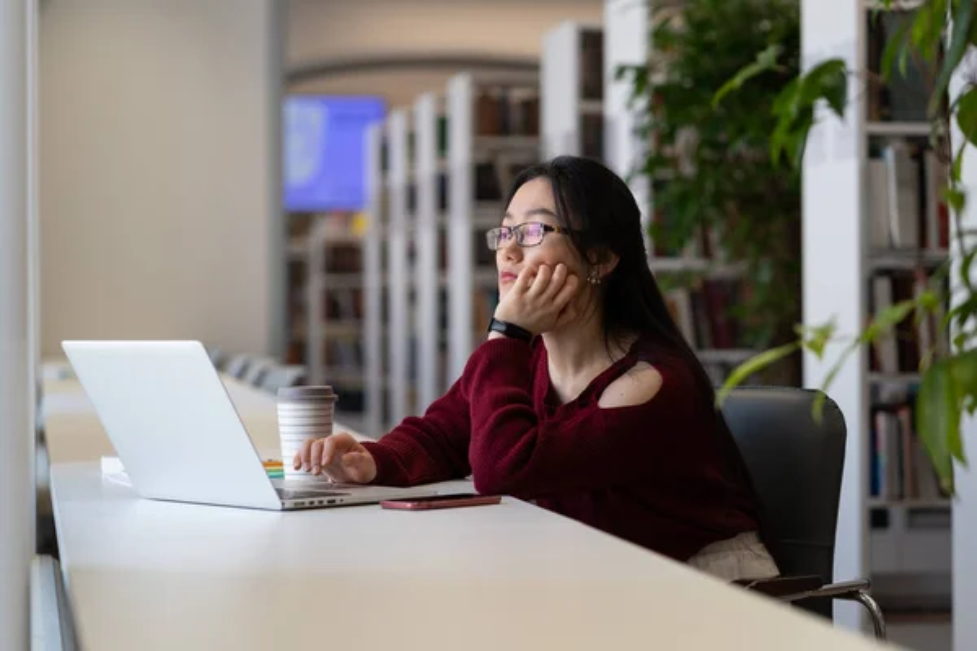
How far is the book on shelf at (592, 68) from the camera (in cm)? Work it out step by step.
Edges: (591, 28), (591, 99)
True size across the line of sight ≈ 33.5 cm
Apparent size = 99 - 28 = 71 px
Focal length ≈ 1480 px
Depth = focal length * true size / apparent size = 1480 * 33.5 / 71 = 698.3 cm
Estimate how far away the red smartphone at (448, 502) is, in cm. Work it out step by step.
Edges: (381, 507), (502, 498)
True size across the line of sight ≈ 15.4 cm
Apparent size = sqrt((502 - 381)^2 + (507 - 498)^2) = 121 px
Depth = focal length * true size / apparent size = 1480 * 15.4 / 121 = 188.4 cm
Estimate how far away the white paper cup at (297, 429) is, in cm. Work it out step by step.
Edges: (306, 385), (306, 481)
True size across the line of sight ≈ 13.3 cm
Apparent size = 481 - 385 = 96 px
Depth = focal length * true size / apparent size = 1480 * 13.3 / 96 = 205.0 cm
